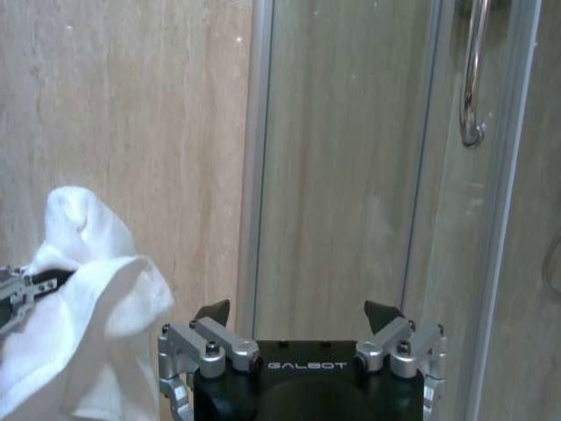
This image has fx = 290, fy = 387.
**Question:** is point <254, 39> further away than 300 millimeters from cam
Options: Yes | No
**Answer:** Yes

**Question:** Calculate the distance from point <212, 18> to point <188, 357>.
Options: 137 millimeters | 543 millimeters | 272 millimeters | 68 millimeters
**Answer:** 543 millimeters

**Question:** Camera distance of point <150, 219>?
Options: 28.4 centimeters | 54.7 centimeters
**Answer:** 54.7 centimeters

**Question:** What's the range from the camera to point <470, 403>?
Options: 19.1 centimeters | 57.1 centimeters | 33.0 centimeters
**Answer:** 33.0 centimeters

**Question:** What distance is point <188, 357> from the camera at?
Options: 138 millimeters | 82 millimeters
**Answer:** 138 millimeters

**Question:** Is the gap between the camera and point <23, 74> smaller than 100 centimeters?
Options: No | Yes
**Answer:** Yes

